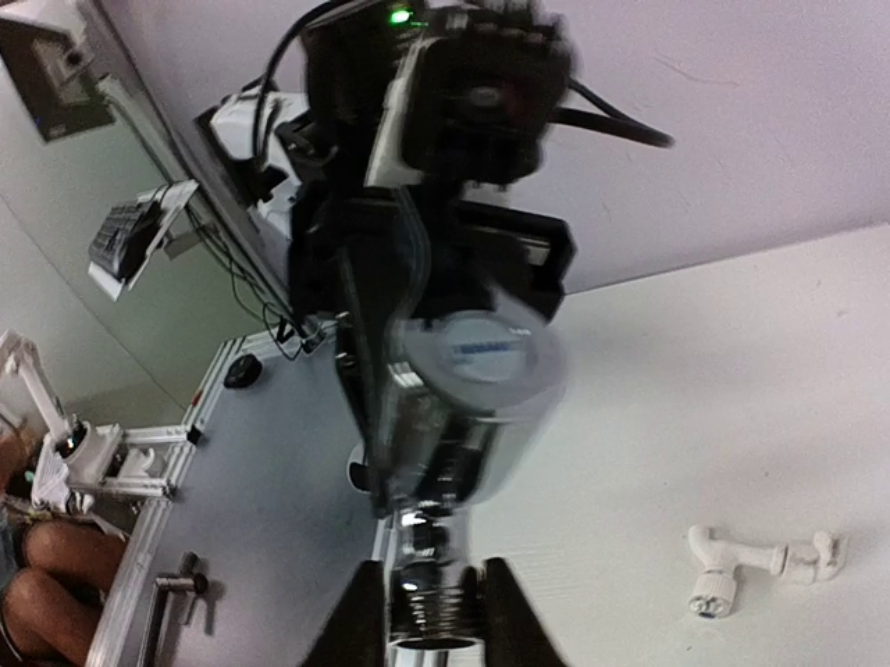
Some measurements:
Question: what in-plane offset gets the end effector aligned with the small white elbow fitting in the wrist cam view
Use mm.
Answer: Move 304 millimeters to the right and 211 millimeters down.

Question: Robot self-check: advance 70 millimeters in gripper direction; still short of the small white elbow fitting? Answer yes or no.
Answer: yes

